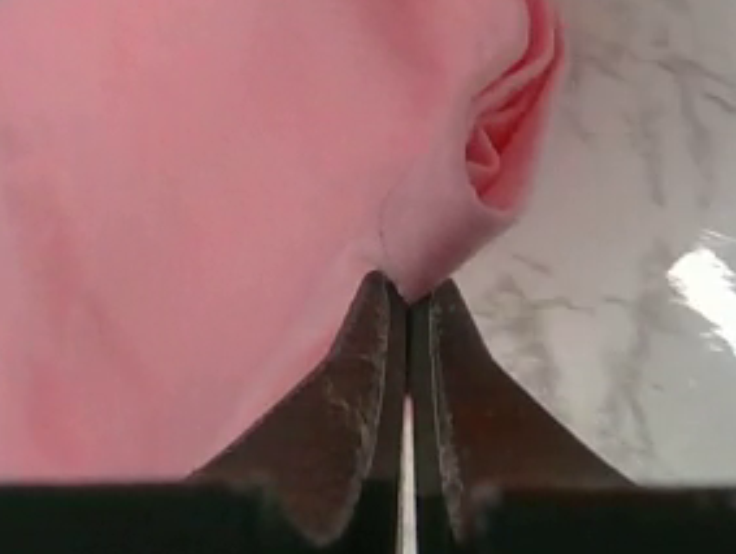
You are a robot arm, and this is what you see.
Let me know the depth of point column 6, row 524. Answer in cm.
3.5 centimeters
Let me know the depth of point column 466, row 279. Answer in cm.
29.1 centimeters
Let me know the depth of point column 516, row 443. Answer in cm.
8.7 centimeters
Let me know the depth of point column 172, row 466. Answer in cm.
38.0 centimeters
Let me know the depth of point column 157, row 323. Answer in cm.
36.7 centimeters
Let me know the depth of point column 344, row 48. Answer in cm.
28.9 centimeters
